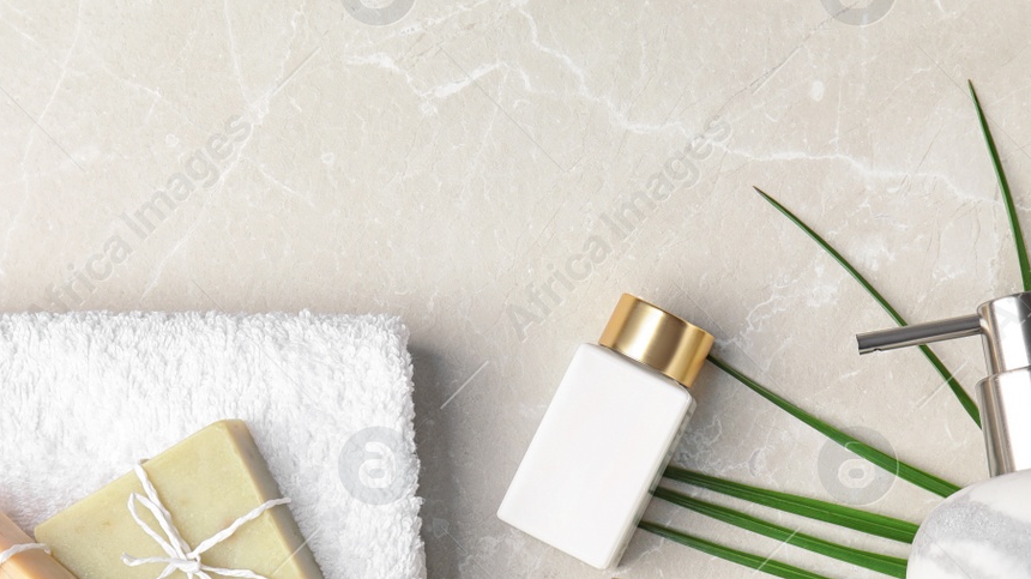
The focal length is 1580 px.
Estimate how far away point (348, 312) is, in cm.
48.2
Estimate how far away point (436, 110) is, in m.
0.485
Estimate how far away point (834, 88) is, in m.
0.484
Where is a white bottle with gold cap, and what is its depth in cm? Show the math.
Pixel: (608, 434)
Edges: (552, 546), (669, 313)
Size in the image = √((669 − 552)² + (546 − 313)²) = 261 px
Actual size ≈ 7.5 cm
Depth = focal length × actual size / size in the image = 1580 × 7.5 / 261 = 45.4 cm
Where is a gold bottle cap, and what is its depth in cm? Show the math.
Pixel: (657, 339)
Edges: (614, 317), (704, 363)
Size in the image = √((704 − 614)² + (363 − 317)²) = 101 px
Actual size ≈ 2.9 cm
Depth = focal length × actual size / size in the image = 1580 × 2.9 / 101 = 45.4 cm
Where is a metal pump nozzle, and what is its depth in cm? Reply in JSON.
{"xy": [1020, 380], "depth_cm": 41.2}
